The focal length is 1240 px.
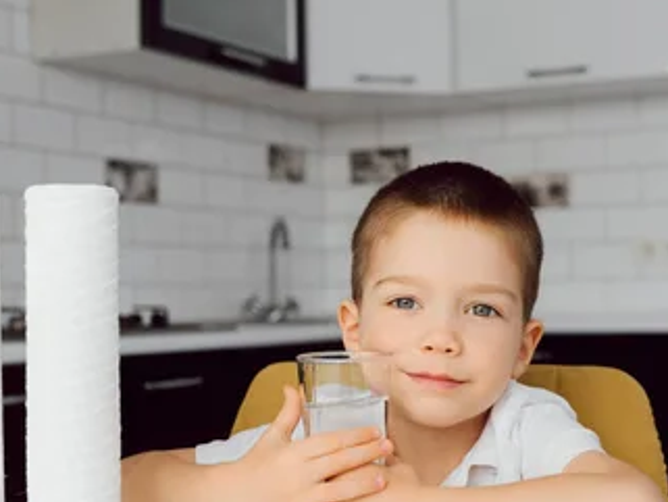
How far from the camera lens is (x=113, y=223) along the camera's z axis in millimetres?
880

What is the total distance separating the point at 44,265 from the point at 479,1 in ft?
9.99

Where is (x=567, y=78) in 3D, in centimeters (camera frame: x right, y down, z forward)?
(68, -51, 360)

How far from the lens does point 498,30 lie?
370cm

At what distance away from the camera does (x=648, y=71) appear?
347 cm

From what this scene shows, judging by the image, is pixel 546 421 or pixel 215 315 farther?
pixel 215 315

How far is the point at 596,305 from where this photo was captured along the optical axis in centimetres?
387

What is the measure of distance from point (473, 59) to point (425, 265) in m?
2.53

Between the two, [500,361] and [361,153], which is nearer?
[500,361]

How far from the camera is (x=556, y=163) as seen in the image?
3.95m

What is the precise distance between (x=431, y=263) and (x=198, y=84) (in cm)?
238

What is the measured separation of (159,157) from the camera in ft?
11.9

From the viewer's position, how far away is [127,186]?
348 centimetres

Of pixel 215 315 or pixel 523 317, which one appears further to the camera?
pixel 215 315

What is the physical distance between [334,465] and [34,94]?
8.21 ft

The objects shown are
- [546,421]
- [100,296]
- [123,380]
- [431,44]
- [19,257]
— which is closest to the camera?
[100,296]

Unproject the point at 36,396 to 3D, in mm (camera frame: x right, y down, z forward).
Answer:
(-199, 98, 855)

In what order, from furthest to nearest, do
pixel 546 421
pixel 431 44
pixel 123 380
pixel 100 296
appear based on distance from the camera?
pixel 431 44, pixel 123 380, pixel 546 421, pixel 100 296

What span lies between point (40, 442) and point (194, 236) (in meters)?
2.90

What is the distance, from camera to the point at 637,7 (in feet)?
11.4

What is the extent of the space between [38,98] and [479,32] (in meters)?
1.32

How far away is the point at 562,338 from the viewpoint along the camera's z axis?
10.7 feet

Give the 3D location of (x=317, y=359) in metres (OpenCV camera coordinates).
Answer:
(-0.01, 0.08, 0.87)
